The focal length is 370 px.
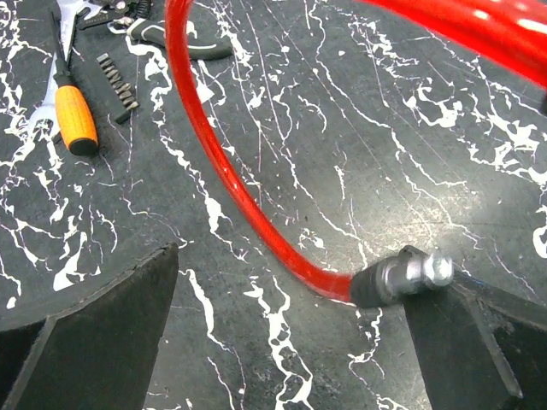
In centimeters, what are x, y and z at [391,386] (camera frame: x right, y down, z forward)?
(7.4, 11.4, 22.5)

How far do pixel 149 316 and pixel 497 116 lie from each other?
10.62 inches

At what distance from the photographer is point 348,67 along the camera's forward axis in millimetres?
301

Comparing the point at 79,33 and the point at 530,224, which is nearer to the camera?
the point at 530,224

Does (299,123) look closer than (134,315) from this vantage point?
No

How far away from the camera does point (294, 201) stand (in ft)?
0.905

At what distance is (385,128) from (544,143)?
0.112 metres

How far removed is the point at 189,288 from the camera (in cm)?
27.2

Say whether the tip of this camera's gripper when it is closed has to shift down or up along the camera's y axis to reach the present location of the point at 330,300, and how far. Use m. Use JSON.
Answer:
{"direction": "down", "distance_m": 0.046}

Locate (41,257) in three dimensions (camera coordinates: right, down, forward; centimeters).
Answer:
(-18.7, 4.3, 30.5)

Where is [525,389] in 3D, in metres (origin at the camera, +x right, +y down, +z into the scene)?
(0.047, 0.035, 0.066)

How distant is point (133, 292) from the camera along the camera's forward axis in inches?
4.36

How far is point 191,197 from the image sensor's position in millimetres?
294

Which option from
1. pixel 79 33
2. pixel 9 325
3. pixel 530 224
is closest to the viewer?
pixel 9 325

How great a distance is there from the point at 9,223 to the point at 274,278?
0.774ft

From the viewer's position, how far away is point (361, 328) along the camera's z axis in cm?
23.9

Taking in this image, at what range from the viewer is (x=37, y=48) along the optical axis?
1.251 ft

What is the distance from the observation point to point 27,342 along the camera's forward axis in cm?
6.7

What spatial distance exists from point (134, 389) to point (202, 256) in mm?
167

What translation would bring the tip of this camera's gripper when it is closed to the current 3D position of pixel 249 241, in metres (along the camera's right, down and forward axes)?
(-0.022, 0.008, 0.124)

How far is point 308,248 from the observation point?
0.862 ft

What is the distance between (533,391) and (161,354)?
0.804 feet

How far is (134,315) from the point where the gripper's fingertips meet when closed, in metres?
0.061

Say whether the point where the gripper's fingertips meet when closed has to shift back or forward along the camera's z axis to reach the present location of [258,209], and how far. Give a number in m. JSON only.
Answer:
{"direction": "forward", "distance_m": 0.125}

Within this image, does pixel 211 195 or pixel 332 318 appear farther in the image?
pixel 211 195

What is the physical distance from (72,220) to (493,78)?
13.90 inches

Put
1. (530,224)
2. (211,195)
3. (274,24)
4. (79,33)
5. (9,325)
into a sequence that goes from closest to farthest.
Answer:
(9,325), (530,224), (211,195), (274,24), (79,33)
